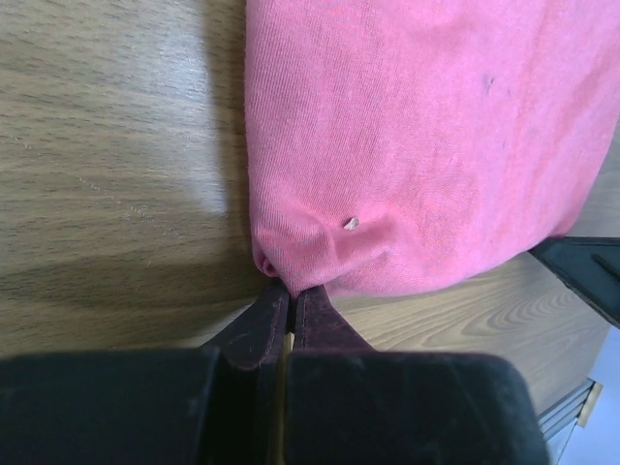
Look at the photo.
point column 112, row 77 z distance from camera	9.5 centimetres
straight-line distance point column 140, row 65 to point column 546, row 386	55.8 centimetres
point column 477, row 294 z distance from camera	26.2 centimetres
